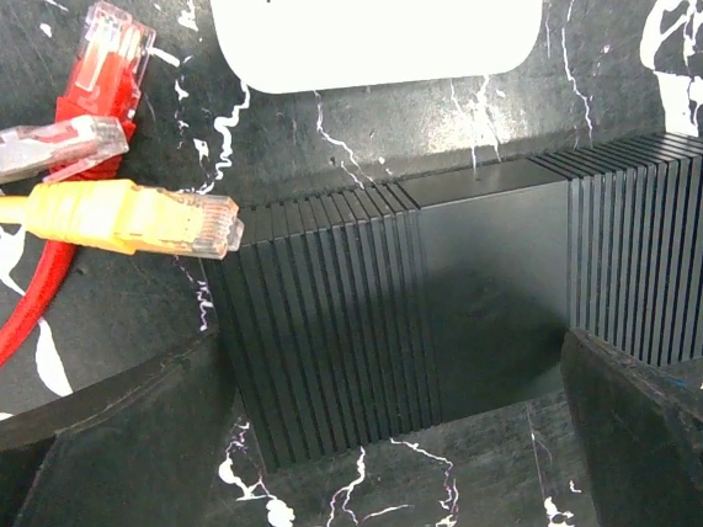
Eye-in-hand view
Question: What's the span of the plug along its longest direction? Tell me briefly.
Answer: Estimated 4.6 centimetres.

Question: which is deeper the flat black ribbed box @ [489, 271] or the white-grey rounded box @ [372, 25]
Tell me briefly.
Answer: Probably the flat black ribbed box.

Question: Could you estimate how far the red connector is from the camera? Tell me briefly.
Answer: 10.9 centimetres from the camera.

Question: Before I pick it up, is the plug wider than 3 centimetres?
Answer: No

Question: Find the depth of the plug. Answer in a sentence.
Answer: It's roughly 11.0 centimetres from the lens.

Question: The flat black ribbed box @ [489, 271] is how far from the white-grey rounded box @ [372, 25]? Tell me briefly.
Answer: About 6.3 centimetres, straight-line.

